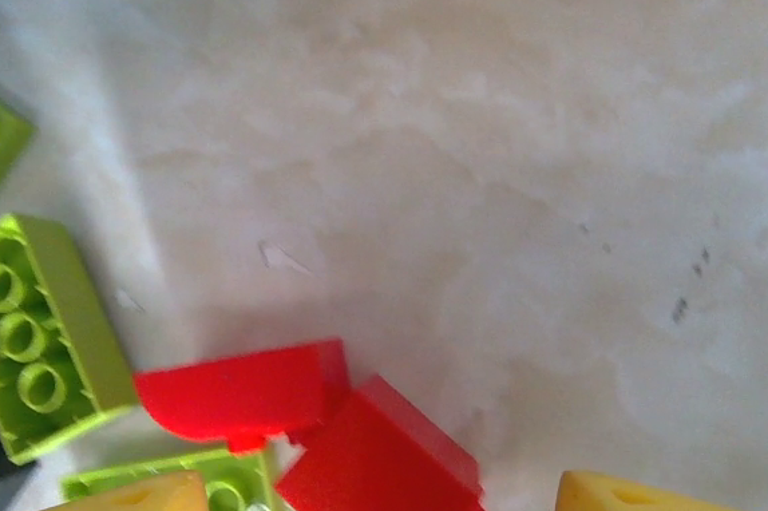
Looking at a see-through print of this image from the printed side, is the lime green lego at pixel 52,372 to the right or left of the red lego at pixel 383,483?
left
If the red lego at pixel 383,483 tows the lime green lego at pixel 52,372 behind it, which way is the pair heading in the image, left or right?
right
